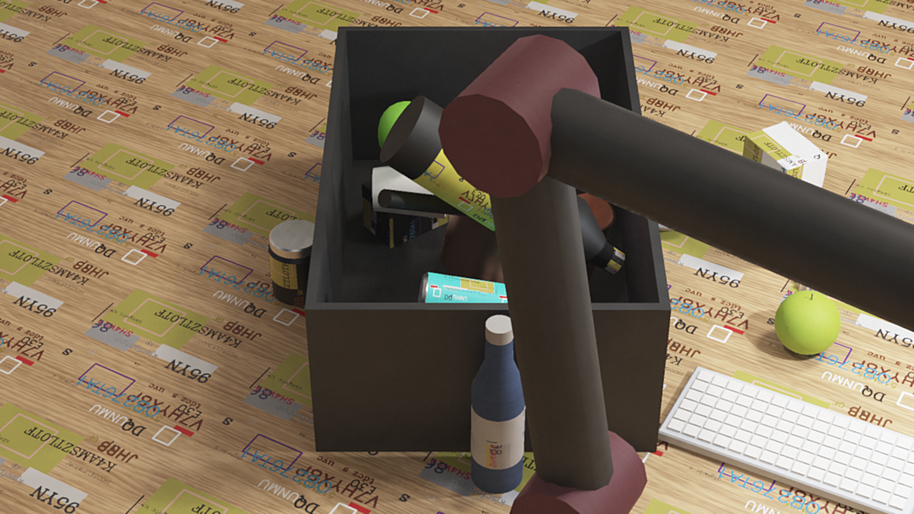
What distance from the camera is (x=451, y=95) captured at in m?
2.313

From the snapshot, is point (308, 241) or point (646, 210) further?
point (308, 241)

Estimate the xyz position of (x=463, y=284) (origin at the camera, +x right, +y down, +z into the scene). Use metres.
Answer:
(0.008, 0.031, 1.870)

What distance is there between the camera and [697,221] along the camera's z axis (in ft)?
4.289

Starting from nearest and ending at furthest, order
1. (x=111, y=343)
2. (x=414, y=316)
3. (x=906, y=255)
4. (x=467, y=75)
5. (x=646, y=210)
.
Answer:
(x=906, y=255)
(x=646, y=210)
(x=414, y=316)
(x=111, y=343)
(x=467, y=75)

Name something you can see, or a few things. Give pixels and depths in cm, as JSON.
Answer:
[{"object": "keyboard", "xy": [793, 442], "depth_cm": 191.3}]

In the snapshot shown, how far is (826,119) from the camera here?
2.469 meters

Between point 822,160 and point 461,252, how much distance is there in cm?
49.3

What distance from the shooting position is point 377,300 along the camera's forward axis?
2.137 metres

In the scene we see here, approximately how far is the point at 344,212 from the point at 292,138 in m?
0.257

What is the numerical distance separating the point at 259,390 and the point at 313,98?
65.2 cm

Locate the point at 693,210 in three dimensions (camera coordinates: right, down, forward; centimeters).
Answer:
(18.9, -3.7, 130.6)

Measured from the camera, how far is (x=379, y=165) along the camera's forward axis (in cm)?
237.4

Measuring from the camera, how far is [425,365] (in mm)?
1840

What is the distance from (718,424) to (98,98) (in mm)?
1127

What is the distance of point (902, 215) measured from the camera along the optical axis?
2.283 meters

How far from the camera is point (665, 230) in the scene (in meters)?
2.256

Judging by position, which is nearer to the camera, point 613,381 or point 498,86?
point 498,86
